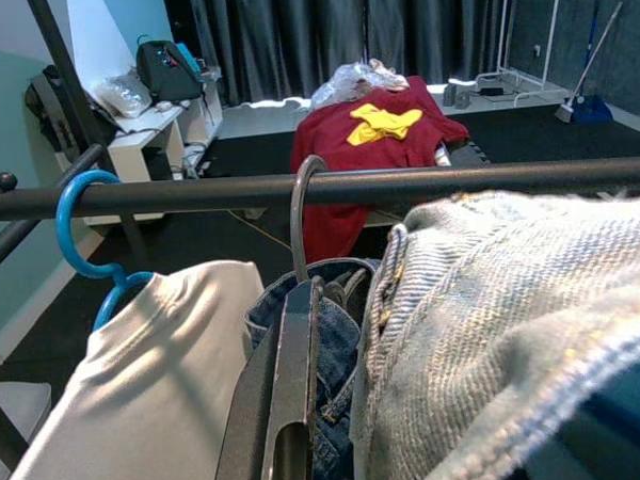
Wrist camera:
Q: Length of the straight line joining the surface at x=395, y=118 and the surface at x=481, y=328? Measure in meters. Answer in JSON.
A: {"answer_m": 1.441}
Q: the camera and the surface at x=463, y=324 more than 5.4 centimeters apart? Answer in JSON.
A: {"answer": true}
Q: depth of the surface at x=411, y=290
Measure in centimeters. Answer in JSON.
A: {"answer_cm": 9.7}
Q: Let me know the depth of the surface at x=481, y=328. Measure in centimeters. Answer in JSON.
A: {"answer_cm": 7.5}
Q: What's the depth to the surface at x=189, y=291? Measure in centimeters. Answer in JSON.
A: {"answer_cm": 30.8}
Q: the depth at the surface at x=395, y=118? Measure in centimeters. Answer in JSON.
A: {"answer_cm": 143.6}
